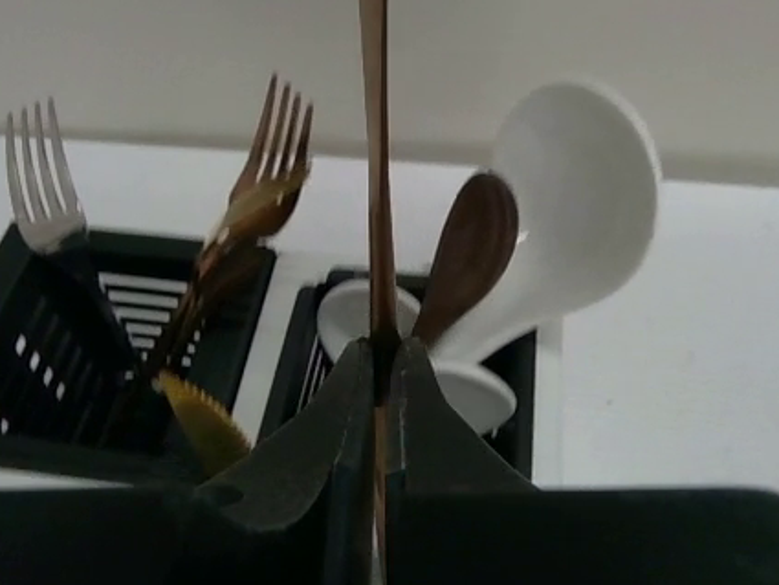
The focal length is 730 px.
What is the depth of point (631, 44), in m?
0.404
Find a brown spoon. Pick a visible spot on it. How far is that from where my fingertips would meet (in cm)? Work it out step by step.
Where the fingertips would meet: at (390, 355), depth ≈ 14.9 cm
Brown spoon: at (468, 248), depth ≈ 24.5 cm
Ahead = object depth - fingertip depth = 24.5 - 14.9 = 9.6 cm
Right of the fingertips ≈ 2.3 cm
Down from the fingertips ≈ -2.4 cm
Straight-line distance = √(ahead² + right² + down²) = √(9.6² + 2.3² + (-2.4)²) = 10.2 cm
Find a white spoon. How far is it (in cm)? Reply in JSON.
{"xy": [580, 211], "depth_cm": 22.1}
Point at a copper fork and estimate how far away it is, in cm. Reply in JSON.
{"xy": [274, 147], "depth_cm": 25.3}
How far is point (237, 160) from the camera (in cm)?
47.9
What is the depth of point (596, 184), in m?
0.214
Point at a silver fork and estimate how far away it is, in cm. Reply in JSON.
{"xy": [44, 175], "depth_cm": 26.6}
